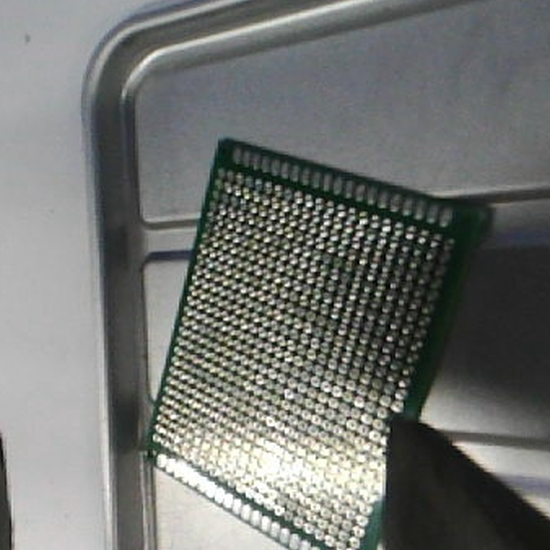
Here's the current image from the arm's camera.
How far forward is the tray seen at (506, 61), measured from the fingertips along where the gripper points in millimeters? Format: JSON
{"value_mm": 50}
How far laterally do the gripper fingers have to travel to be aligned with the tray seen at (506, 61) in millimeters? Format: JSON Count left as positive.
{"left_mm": -55}
